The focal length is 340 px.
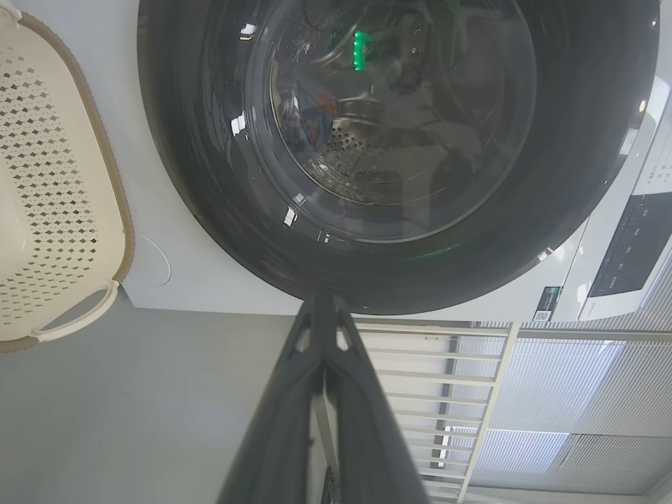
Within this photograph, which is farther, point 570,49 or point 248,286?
point 248,286

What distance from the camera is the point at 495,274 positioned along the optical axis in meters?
0.38

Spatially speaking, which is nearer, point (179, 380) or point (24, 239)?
point (24, 239)

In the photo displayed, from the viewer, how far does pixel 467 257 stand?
1.252ft

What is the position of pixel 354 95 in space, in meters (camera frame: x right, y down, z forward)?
(0.022, -0.179, 0.380)

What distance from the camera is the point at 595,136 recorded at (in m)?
0.29

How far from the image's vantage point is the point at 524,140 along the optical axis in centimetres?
33.9

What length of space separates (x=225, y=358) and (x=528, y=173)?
0.85 meters

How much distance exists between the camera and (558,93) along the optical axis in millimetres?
297

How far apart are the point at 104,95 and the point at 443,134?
0.38m

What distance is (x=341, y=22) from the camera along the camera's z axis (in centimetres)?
34.0

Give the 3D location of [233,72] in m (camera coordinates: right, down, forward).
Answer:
(-0.101, -0.177, 0.325)

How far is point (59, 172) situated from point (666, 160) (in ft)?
2.16

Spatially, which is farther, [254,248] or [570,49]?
[254,248]

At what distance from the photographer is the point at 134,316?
1.930 ft

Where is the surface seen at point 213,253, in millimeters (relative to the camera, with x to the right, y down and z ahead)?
(-169, 3, 468)

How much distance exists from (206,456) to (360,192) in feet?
2.57

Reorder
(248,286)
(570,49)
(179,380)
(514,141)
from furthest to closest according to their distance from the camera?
(179,380)
(248,286)
(514,141)
(570,49)

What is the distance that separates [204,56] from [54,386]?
0.46 metres

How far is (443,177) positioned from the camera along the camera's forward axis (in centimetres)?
38.9

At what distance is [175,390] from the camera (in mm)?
706

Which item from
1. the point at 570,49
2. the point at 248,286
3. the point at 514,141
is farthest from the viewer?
the point at 248,286

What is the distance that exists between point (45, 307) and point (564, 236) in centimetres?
53.3
